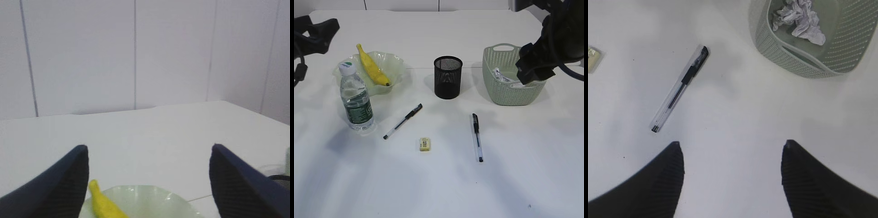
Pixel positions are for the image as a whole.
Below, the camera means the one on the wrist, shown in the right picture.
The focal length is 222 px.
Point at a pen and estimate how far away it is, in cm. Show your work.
Location: (679, 88)
Endpoints: (652, 131), (705, 47)
Size in the image = sqrt((705 - 652)^2 + (131 - 47)^2) = 99 px
True size ≈ 15.1 cm
Depth = focal length * true size / size in the image = 222 * 15.1 / 99 = 33.9 cm
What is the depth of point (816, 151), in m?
0.377
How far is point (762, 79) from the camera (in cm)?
37.2
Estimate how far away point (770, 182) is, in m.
0.354
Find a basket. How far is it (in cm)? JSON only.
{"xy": [801, 63], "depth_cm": 31.0}
